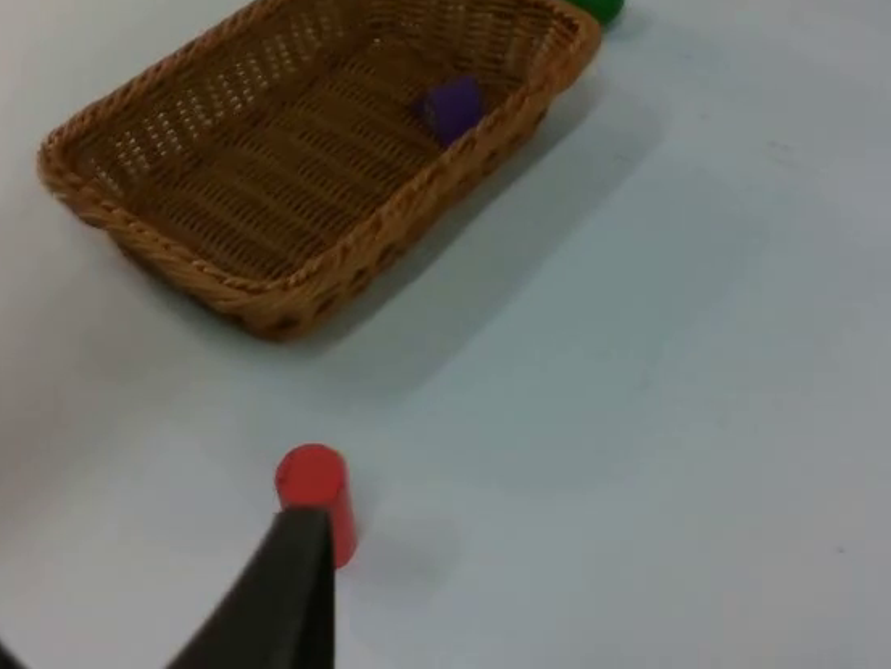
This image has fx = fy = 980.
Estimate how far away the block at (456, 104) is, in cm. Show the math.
True size ≈ 3.7 cm
Edge pixels: (428, 126), (478, 88)
Size in the image = √((478 - 428)² + (126 - 88)²) = 63 px
Depth = focal length · true size / size in the image = 980 · 3.7 / 63 = 57.6 cm
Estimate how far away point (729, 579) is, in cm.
41.1
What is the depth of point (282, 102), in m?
0.633
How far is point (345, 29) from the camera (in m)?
0.661
